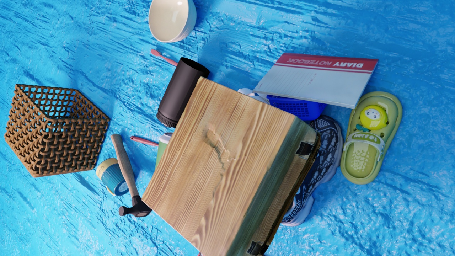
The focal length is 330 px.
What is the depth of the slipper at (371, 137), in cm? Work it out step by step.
Edges: (388, 92), (349, 180)
Real size parallel to the image plane: about 18.6 cm
Apparent size = sqrt((388 - 349)^2 + (180 - 92)^2) = 96 px
Distance from the camera = focal length * real size / apparent size = 330 * 18.6 / 96 = 63.9 cm
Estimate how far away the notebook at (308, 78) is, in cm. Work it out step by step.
Edges: (253, 90), (377, 59)
Real size parallel to the image plane: about 26.0 cm
Apparent size = sqrt((377 - 253)^2 + (90 - 59)^2) = 128 px
Distance from the camera = focal length * real size / apparent size = 330 * 26.0 / 128 = 67.0 cm
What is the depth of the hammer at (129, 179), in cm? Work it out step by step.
Edges: (111, 134), (145, 216)
Real size parallel to the image plane: about 27.8 cm
Apparent size = sqrt((145 - 111)^2 + (216 - 134)^2) = 89 px
Distance from the camera = focal length * real size / apparent size = 330 * 27.8 / 89 = 103.1 cm
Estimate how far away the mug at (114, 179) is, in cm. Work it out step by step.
Edges: (105, 159), (120, 195)
Real size parallel to the image plane: about 12.9 cm
Apparent size = sqrt((120 - 105)^2 + (195 - 159)^2) = 39 px
Distance from the camera = focal length * real size / apparent size = 330 * 12.9 / 39 = 109.2 cm
